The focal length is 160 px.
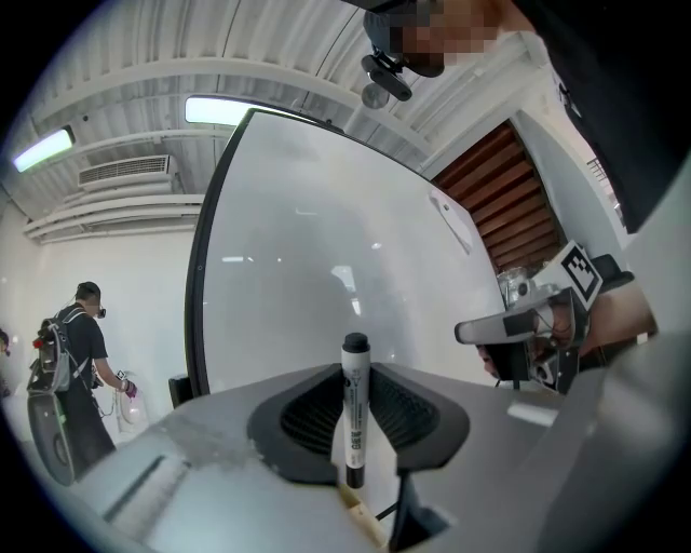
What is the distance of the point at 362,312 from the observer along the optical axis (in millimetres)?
238

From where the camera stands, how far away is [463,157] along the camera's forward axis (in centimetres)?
153.4

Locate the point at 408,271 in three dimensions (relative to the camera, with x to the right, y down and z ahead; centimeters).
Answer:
(12.3, -1.4, 32.5)

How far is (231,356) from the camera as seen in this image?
0.455 feet

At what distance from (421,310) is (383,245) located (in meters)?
0.150

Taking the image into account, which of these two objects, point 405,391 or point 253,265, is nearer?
point 405,391

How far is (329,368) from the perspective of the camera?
9.6 cm

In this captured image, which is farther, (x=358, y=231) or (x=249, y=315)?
(x=358, y=231)

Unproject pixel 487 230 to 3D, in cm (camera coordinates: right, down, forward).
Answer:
(219.7, -76.5, 207.4)

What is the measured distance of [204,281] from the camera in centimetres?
14.6

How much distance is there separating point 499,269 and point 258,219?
3.573 m

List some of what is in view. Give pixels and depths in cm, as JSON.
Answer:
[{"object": "white marker", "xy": [353, 416], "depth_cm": 9.6}]

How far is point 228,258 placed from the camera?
0.551ft

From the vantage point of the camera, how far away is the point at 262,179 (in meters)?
0.225

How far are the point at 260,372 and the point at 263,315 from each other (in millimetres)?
62

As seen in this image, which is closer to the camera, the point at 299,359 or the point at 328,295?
the point at 299,359

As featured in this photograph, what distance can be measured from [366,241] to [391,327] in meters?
0.158

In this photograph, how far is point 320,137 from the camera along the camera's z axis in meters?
0.350
